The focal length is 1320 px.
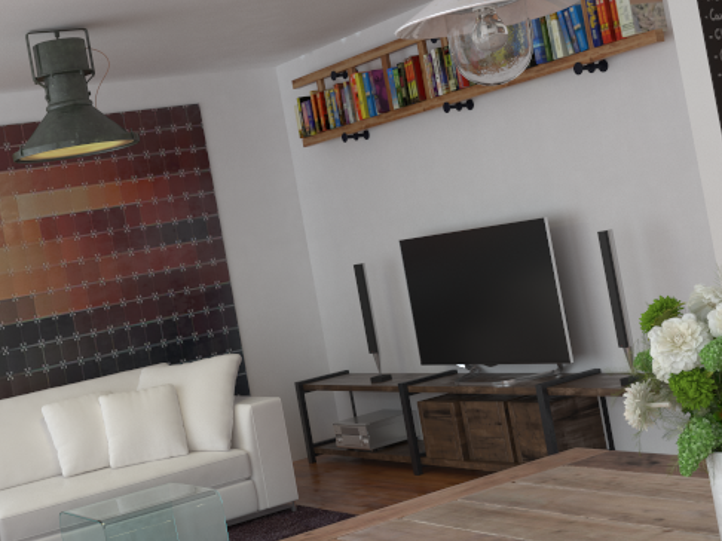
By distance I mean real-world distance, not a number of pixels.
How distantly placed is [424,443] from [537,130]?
6.87ft

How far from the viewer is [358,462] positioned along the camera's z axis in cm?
793

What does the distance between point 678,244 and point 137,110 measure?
3543mm

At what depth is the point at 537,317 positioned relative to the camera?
6.47 meters

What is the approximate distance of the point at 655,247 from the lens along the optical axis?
19.7 ft

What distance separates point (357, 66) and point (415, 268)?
1.23 m

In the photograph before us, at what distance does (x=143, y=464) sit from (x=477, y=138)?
2.39 m

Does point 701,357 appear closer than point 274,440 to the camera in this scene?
Yes

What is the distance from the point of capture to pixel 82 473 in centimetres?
658

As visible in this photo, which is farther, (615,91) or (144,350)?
(144,350)

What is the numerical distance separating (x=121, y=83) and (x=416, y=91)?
2002 mm

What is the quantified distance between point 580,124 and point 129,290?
9.83 ft

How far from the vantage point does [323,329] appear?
8.55 metres

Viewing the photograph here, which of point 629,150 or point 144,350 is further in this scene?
point 144,350

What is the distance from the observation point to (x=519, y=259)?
21.3 feet

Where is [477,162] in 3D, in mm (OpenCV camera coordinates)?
(612, -568, 6950)

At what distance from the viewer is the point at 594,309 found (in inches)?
252

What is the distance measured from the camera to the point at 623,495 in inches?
109

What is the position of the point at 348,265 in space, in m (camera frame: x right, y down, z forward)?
(-0.08, -0.03, 8.17)

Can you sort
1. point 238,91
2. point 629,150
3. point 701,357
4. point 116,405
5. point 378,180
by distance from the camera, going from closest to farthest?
1. point 701,357
2. point 629,150
3. point 116,405
4. point 378,180
5. point 238,91

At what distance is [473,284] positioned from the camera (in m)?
6.84

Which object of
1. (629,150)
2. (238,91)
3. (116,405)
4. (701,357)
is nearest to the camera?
(701,357)

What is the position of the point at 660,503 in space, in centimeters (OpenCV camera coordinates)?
(59, 46, 266)
